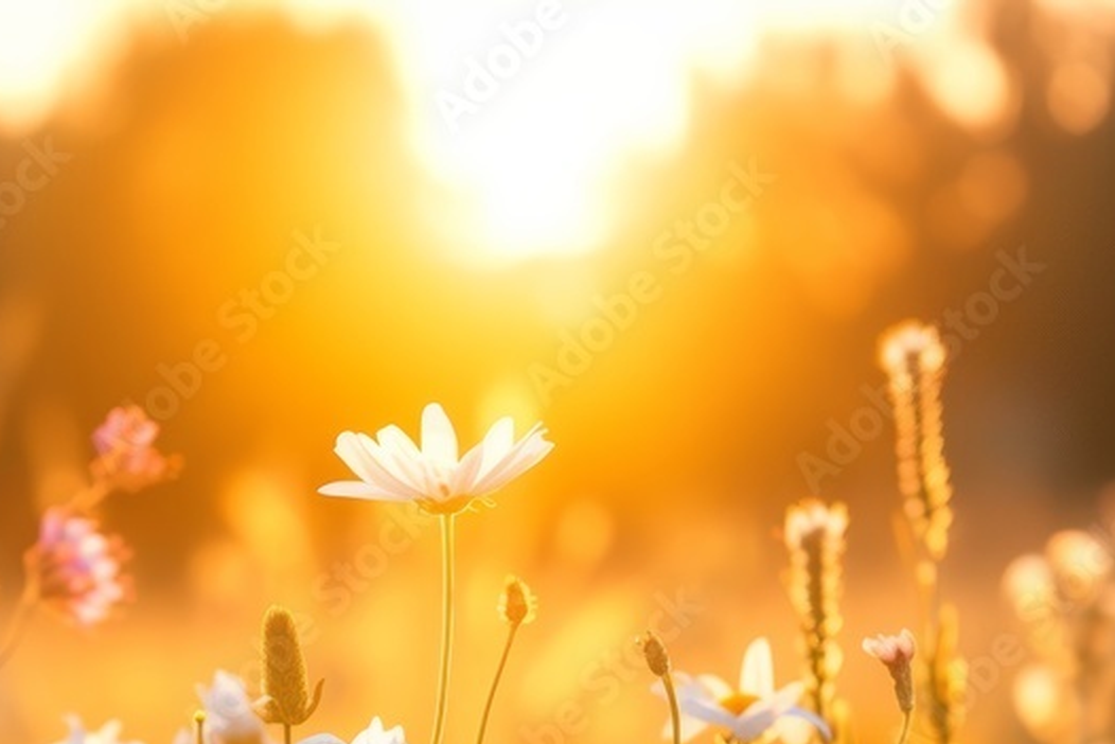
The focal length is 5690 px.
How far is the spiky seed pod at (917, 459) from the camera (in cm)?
142.1
